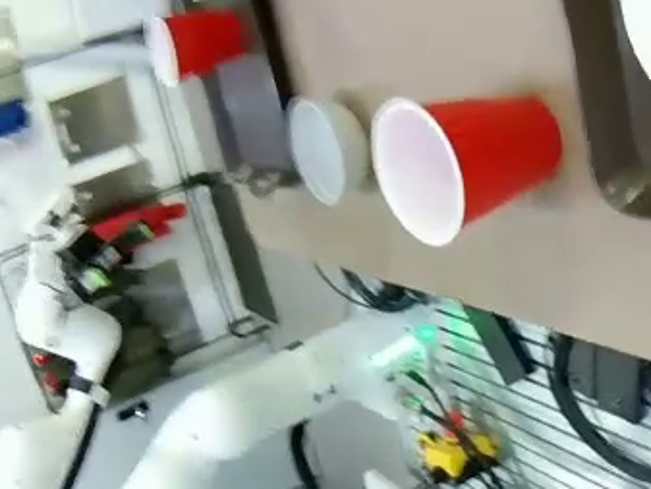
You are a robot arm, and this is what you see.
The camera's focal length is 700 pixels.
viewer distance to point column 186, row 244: 476 centimeters
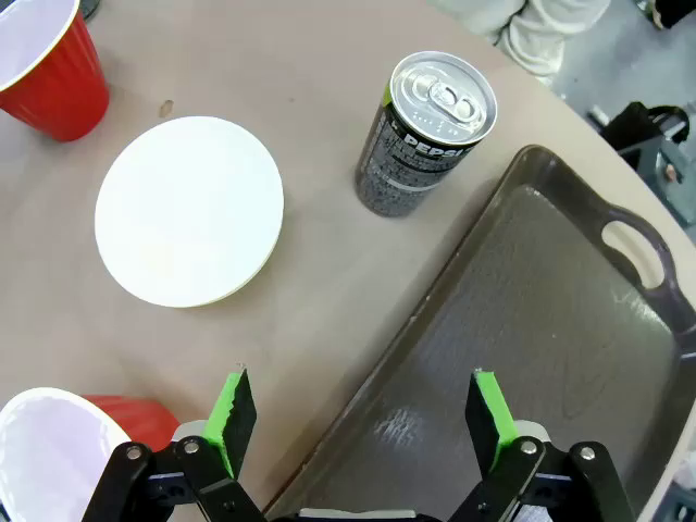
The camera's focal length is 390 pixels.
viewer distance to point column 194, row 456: 9 centimeters
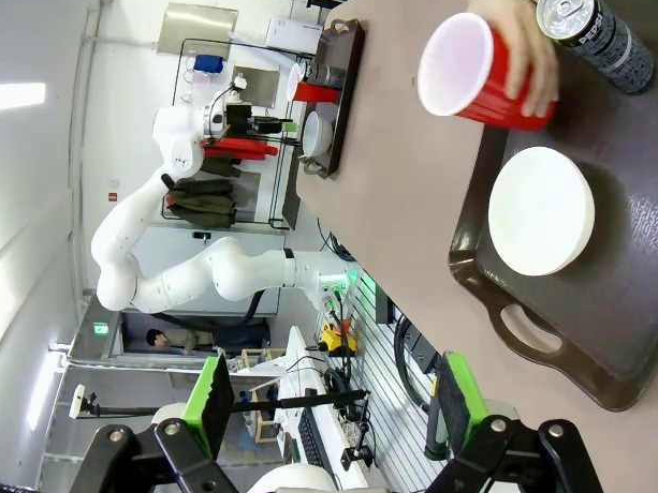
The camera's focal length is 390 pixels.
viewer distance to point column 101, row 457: 8 centimeters
